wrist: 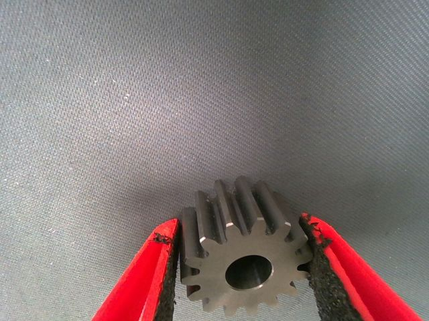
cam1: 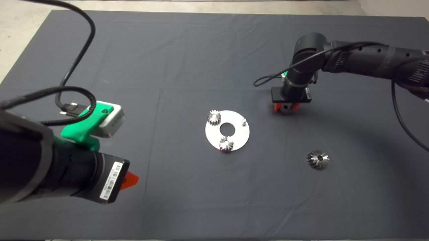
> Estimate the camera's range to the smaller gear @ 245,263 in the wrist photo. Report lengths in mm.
Approximately 88 mm.
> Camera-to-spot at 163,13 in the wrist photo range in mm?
Approximately 74 mm.
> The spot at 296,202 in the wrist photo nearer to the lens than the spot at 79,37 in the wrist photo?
No.
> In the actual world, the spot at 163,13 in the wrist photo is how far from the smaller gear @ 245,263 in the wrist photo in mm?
Approximately 84 mm.
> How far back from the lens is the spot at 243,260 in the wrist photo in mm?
Approximately 89 mm.
